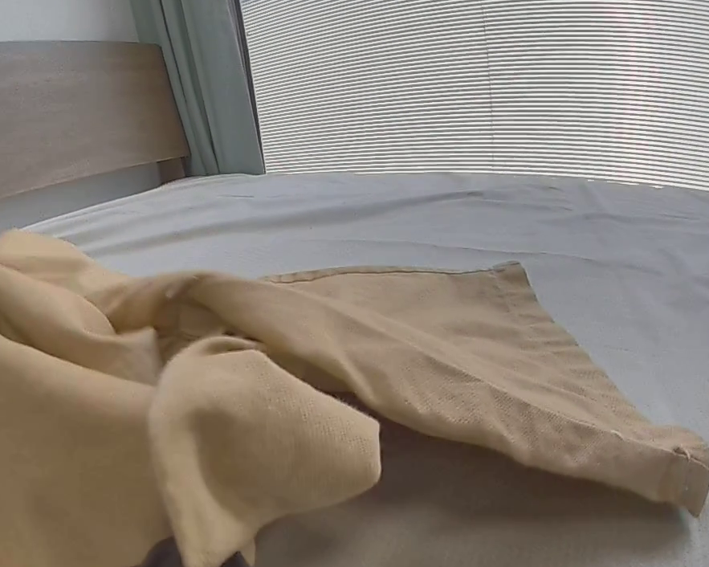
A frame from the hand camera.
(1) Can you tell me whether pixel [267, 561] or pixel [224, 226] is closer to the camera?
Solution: pixel [267, 561]
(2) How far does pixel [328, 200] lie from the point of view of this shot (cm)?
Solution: 71.6
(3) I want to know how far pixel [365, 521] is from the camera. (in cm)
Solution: 13.2
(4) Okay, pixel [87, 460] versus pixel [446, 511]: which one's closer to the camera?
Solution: pixel [87, 460]
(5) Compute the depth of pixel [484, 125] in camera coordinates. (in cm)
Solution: 109.6
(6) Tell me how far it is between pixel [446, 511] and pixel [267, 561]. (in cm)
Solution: 6.3
